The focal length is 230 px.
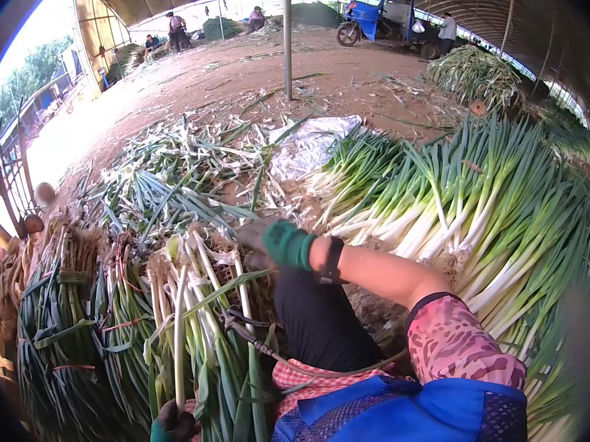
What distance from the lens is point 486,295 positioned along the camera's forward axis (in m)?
0.460

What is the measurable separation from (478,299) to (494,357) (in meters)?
0.513

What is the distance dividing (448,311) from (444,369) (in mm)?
96

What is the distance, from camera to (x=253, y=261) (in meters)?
0.437

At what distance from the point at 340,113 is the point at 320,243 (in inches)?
61.14

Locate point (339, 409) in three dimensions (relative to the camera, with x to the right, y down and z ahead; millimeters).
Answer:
(59, 264, 231)

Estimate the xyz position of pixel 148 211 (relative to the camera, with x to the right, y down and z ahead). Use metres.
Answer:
(-0.802, -0.055, 1.052)

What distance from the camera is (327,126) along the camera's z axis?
59.82 inches

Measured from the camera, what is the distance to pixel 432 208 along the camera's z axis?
0.695 meters

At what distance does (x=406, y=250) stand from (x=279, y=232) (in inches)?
17.77

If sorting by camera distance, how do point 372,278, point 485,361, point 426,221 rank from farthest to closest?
point 426,221 → point 372,278 → point 485,361

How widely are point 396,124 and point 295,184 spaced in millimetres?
1070

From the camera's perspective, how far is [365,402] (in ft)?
0.731

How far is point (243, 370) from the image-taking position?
0.479 m

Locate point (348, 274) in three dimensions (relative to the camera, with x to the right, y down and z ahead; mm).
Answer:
(88, 88, 361)

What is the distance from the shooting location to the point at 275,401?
39.1cm

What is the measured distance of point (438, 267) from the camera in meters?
0.514

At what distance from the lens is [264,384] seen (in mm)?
443

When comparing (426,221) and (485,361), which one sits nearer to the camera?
(485,361)

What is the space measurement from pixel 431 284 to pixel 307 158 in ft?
3.772

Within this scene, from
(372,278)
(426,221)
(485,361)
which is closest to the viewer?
(485,361)

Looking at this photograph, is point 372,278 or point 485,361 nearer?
point 485,361
